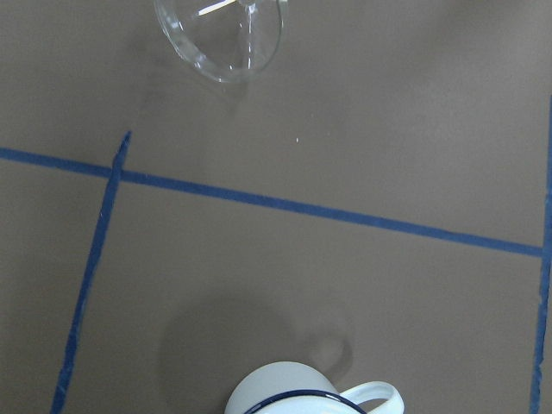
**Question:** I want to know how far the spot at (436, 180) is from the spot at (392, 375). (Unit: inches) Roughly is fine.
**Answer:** 7 in

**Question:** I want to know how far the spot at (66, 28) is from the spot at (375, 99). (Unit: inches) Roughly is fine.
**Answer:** 11 in

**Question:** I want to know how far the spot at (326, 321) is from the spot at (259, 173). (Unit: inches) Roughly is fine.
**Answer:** 6 in

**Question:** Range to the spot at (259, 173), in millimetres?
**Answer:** 355 mm

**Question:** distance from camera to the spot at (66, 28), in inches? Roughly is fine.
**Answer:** 14 in

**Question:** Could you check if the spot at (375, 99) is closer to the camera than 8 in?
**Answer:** no

